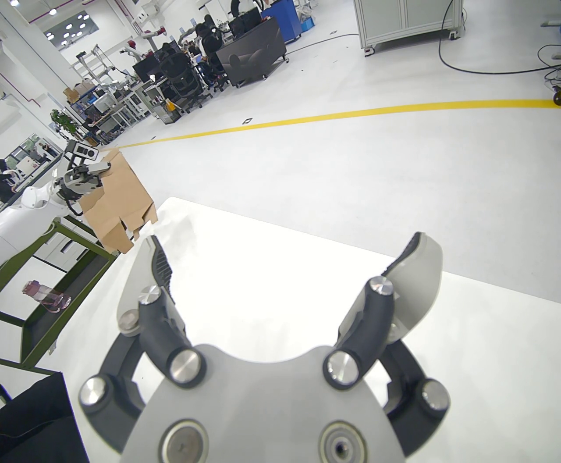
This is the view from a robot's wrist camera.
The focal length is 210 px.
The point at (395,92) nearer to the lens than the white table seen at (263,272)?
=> no
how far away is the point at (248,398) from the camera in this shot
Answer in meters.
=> 0.050 m
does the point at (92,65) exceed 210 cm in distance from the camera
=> yes
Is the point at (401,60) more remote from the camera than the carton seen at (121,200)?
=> yes
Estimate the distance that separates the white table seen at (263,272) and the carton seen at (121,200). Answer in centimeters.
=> 39.1 cm
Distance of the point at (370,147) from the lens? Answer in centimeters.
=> 142.7 cm
